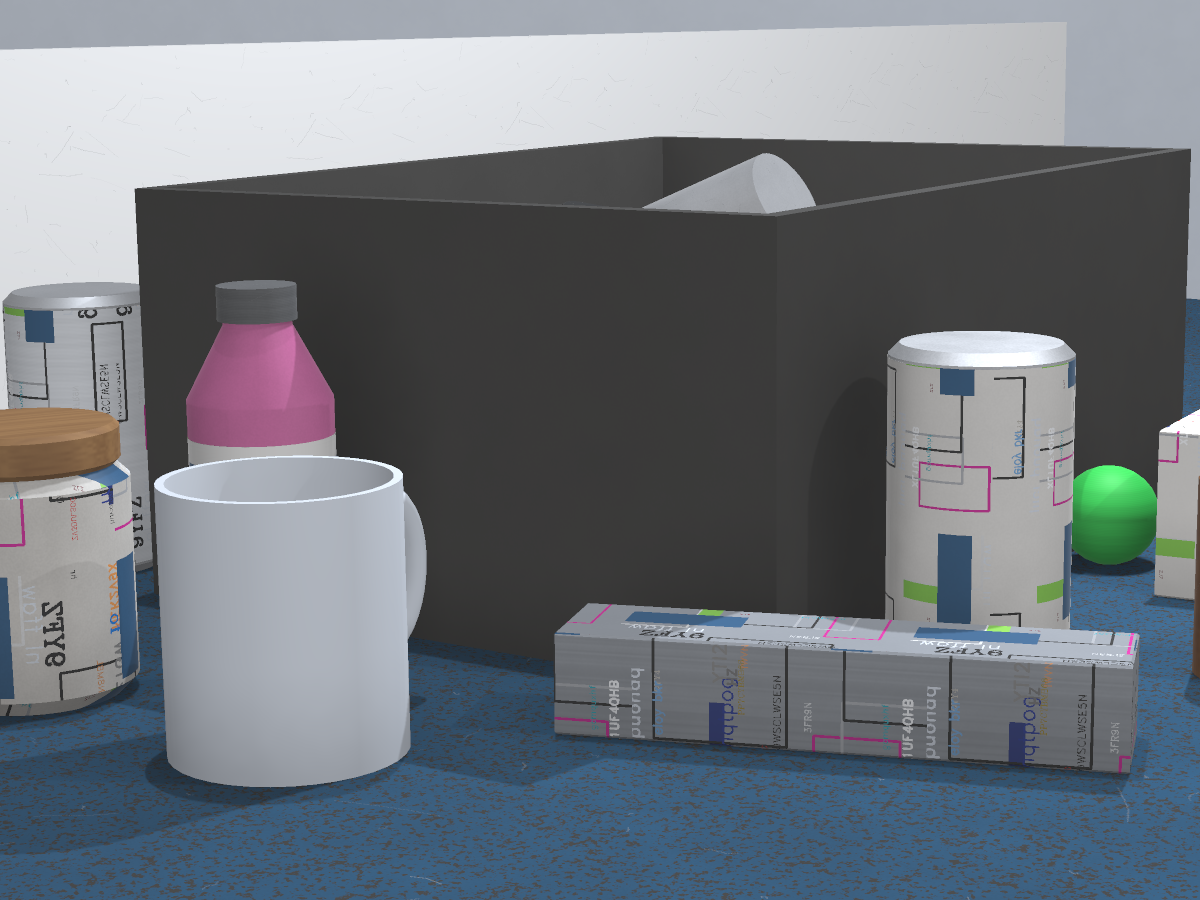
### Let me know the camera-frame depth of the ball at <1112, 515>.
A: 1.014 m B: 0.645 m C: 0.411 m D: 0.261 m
A

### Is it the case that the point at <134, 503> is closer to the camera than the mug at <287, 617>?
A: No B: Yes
A

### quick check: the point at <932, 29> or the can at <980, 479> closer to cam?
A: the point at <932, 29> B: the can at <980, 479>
B

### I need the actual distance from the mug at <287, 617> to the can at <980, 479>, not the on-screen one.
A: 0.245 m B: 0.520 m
A

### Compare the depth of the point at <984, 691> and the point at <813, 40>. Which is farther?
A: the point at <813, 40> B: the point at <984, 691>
A

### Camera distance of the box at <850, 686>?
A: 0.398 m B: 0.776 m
B

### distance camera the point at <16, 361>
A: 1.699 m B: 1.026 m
B

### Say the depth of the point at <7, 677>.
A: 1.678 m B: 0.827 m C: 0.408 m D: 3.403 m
B

